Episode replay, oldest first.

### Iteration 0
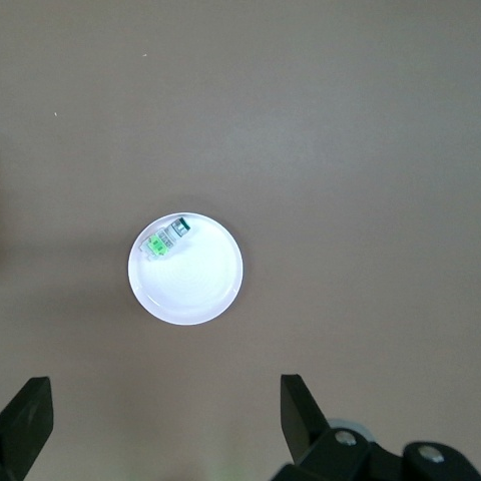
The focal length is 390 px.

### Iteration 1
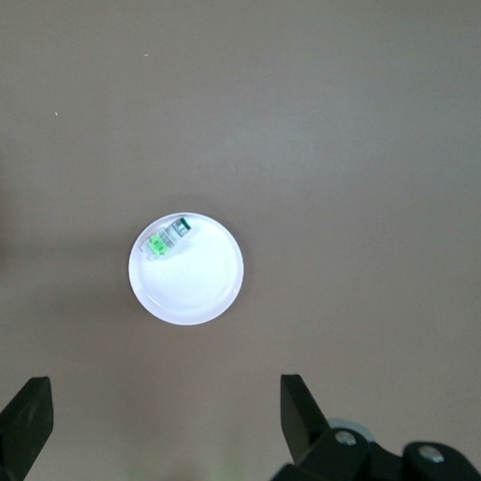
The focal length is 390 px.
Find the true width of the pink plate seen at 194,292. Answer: 18.6 centimeters
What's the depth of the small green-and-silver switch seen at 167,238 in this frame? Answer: 60.6 centimeters
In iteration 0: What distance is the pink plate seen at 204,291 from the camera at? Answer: 64.2 centimeters
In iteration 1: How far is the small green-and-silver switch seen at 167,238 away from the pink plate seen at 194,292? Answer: 10.5 centimeters
